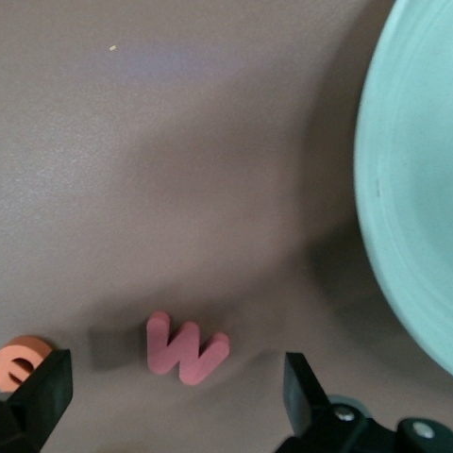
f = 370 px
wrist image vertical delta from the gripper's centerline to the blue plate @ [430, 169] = Up: 0.084 m.
